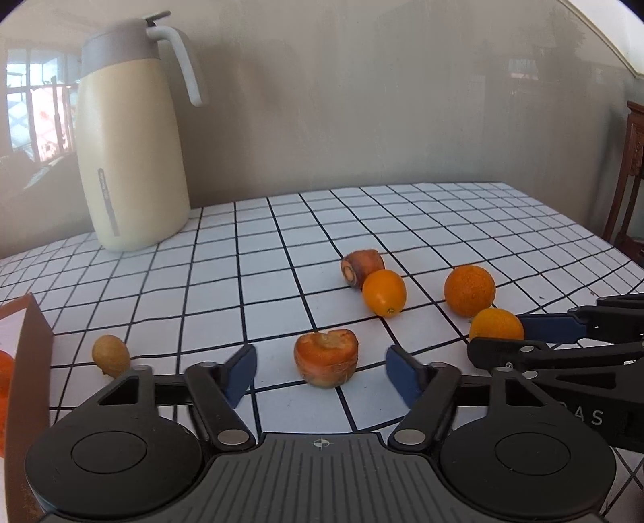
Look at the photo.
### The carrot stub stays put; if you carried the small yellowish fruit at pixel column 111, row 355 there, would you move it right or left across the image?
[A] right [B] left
A

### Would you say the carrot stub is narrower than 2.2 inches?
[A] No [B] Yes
B

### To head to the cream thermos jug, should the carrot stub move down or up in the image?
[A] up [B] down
A

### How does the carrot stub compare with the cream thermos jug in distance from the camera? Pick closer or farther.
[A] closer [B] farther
A

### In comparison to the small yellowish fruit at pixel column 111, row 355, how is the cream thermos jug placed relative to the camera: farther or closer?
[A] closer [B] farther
B

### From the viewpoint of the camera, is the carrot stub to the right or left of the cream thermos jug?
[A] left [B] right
B

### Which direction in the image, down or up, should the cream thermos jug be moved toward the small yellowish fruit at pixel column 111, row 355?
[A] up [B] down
B

